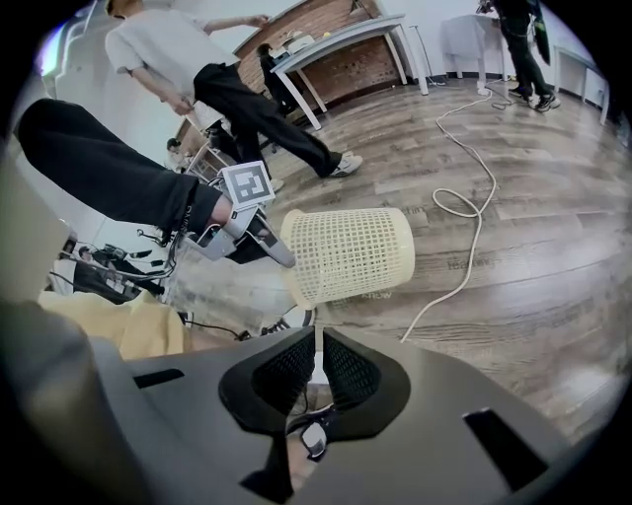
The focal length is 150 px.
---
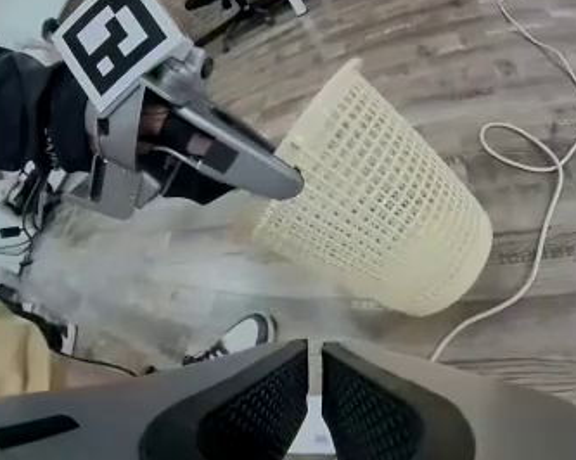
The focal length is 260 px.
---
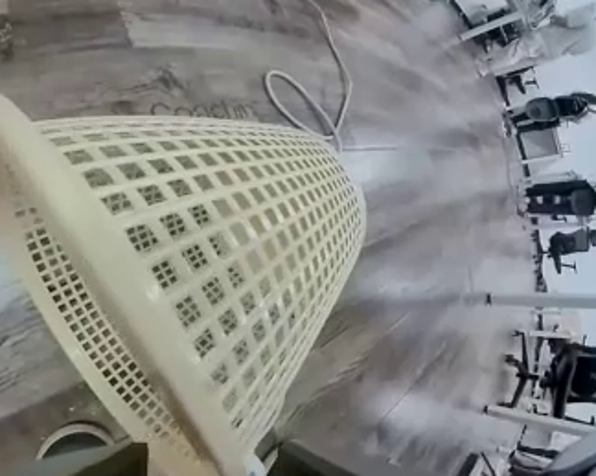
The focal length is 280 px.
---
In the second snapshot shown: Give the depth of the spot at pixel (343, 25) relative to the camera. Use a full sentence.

Along the camera's viewing axis, the spot at pixel (343, 25) is 947 mm out.

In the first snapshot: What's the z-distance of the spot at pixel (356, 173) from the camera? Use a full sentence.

By my estimate, the spot at pixel (356, 173) is 674 mm from the camera.

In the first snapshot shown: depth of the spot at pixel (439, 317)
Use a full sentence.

The camera is separated from the spot at pixel (439, 317) by 292 mm.

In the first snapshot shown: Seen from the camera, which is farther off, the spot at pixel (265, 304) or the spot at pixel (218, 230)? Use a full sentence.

Between the spot at pixel (218, 230) and the spot at pixel (265, 304), the one that lies farther from the camera is the spot at pixel (265, 304).

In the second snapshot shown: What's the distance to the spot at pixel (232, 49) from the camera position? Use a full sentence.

The spot at pixel (232, 49) is at a depth of 1593 mm.

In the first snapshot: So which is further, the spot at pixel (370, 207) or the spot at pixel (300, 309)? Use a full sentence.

Between the spot at pixel (370, 207) and the spot at pixel (300, 309), the more distant from the lens is the spot at pixel (370, 207).

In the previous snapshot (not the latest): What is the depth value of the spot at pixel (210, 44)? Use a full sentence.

In camera coordinates, the spot at pixel (210, 44) has a depth of 2074 mm.

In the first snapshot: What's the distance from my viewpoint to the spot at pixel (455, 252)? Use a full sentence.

The spot at pixel (455, 252) sits 329 mm from the camera.

